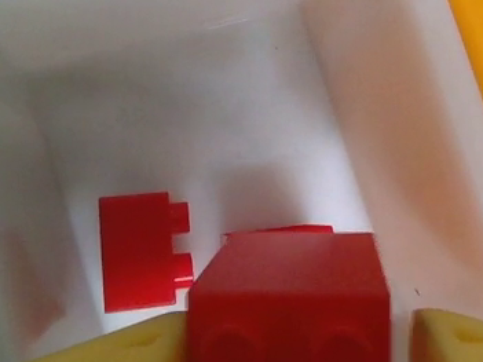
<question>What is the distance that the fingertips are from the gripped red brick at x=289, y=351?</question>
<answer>That's about 2.0 centimeters.</answer>
